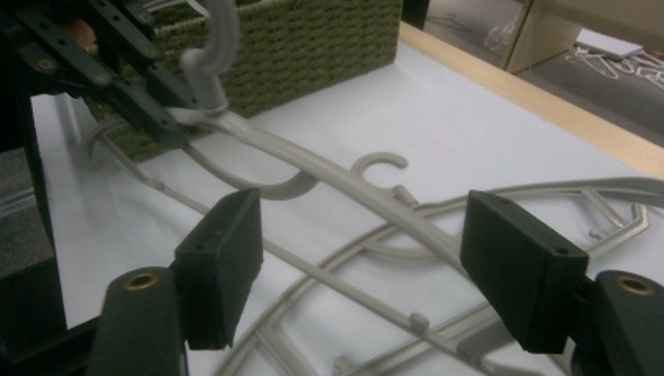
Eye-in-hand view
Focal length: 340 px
Find the real distance, not the image one, between point x=204, y=253 and point x=55, y=129.
Approximately 44.2 cm.
If you stretched a string from point x=566, y=176 straight to point x=469, y=320, how long would it be?
I'd say 19.9 cm.
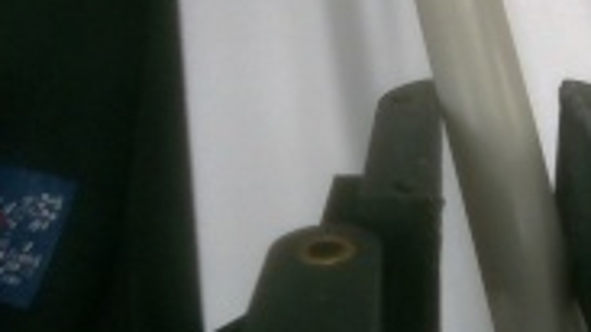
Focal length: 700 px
Find the real distance, not the image one, between point x=172, y=178 and point x=111, y=149.
Approximately 2.8 cm.
If you stretched a string from point x=314, y=272 straight to point x=4, y=136, how long would it be?
I'd say 22.3 cm.
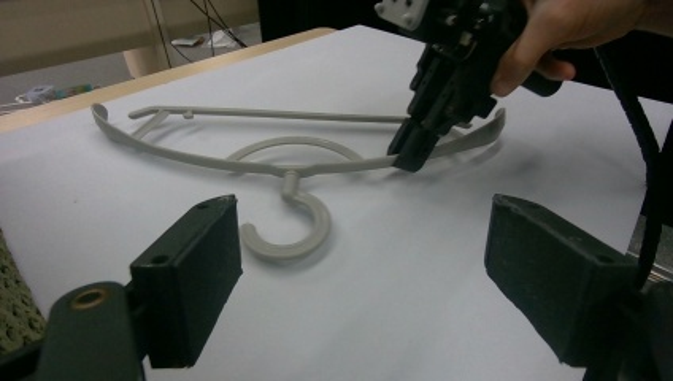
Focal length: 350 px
Find the real distance, not the image one, between point x=273, y=89 and point x=445, y=21.
Approximately 26.8 cm.
If you stretched a string from point x=456, y=188 straight to point x=272, y=302, how long would it be?
I'd say 18.9 cm.
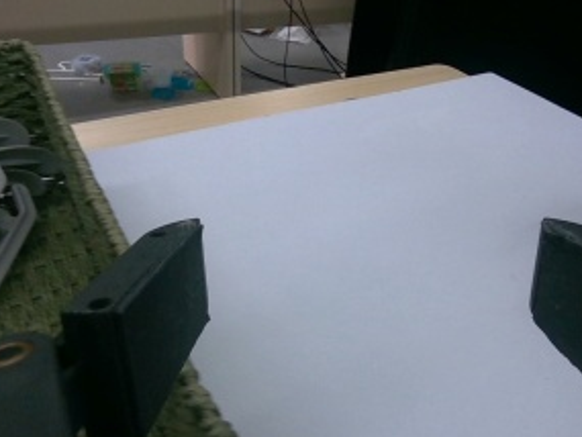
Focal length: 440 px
Find the real distance, not the image one, between point x=205, y=184 and point x=397, y=342.
Approximately 21.7 cm.
If you stretched a string from point x=250, y=403 straight to point x=29, y=64, how long would it be?
I'd say 26.3 cm.
